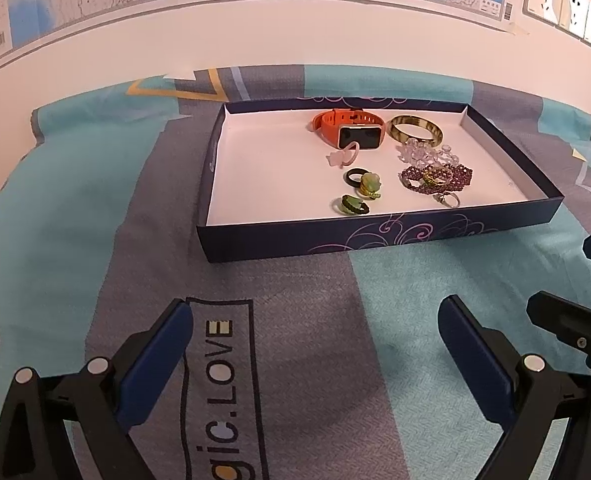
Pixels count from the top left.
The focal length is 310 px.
Which of the orange smartwatch located at (352,129) and the shallow dark blue box located at (362,236) is at the greater distance from the camera?
the orange smartwatch
Is the camera more than 5 cm away from the spot at pixel (244,409)? Write 1 for yes and 0 for no.
1
If I drew a straight line from the shallow dark blue box located at (362,236) to the orange smartwatch located at (352,129), how long would it be?
12.6 cm
What's the range from the camera to the spot at pixel (284,415)?
13.0 cm
Quick one: depth of the spot at pixel (381,386)?
13.9 cm
